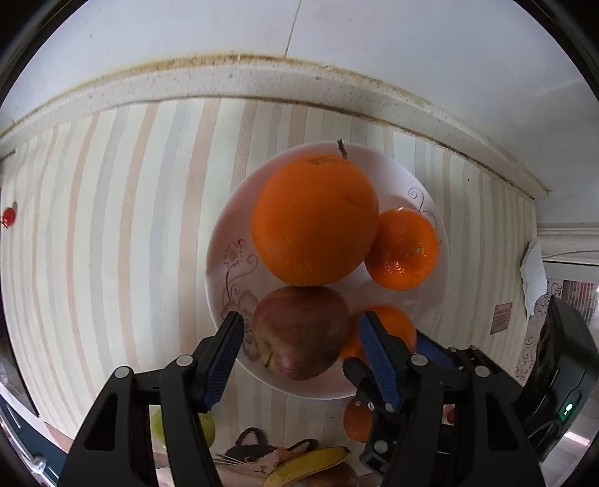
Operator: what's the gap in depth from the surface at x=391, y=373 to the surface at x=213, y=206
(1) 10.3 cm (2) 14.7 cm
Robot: 1
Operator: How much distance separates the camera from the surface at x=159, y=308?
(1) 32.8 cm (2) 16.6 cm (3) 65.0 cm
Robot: 2
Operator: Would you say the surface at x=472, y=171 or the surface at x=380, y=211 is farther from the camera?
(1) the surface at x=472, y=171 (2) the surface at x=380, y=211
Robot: 1
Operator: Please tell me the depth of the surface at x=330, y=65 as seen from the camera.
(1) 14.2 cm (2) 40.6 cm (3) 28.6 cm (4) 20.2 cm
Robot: 1
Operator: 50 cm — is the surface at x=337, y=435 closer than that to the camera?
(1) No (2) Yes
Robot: 2
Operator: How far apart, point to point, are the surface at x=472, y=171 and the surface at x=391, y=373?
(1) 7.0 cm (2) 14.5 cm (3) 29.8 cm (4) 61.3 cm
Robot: 3
